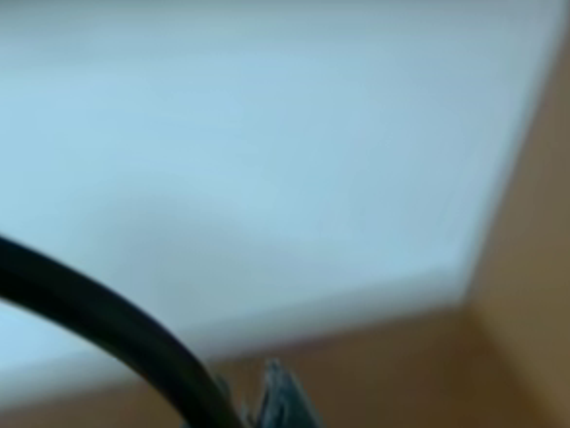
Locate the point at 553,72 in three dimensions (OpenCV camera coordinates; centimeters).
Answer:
(24.8, -13.1, 60.4)

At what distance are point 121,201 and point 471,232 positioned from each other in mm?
396

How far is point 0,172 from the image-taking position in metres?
0.455

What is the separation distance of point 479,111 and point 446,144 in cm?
4.3

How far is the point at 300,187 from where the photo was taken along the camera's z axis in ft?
1.894

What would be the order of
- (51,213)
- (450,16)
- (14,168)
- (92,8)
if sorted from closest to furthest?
1. (92,8)
2. (14,168)
3. (51,213)
4. (450,16)

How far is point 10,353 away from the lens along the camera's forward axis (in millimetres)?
559

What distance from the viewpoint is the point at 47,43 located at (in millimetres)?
421

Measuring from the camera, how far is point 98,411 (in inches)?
24.55

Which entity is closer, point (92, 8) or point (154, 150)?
point (92, 8)

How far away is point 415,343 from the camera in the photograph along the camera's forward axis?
0.733m

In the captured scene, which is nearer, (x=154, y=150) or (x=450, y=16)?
(x=154, y=150)

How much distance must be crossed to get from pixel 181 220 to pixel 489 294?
14.97 inches

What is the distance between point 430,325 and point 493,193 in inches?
6.89

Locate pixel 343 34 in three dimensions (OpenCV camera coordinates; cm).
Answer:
(4.5, -14.3, 50.4)

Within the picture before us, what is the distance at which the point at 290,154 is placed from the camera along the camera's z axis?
0.551 metres

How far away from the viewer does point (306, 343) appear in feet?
2.344

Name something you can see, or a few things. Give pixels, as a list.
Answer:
- thick black cord [8,281]
